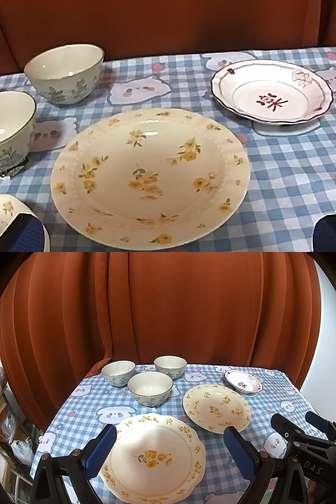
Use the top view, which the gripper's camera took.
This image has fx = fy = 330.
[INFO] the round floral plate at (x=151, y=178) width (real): 20.3 cm.
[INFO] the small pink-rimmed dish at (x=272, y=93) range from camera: 49.5 cm.
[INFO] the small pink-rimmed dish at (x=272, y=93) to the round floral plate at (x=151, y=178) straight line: 24.4 cm.
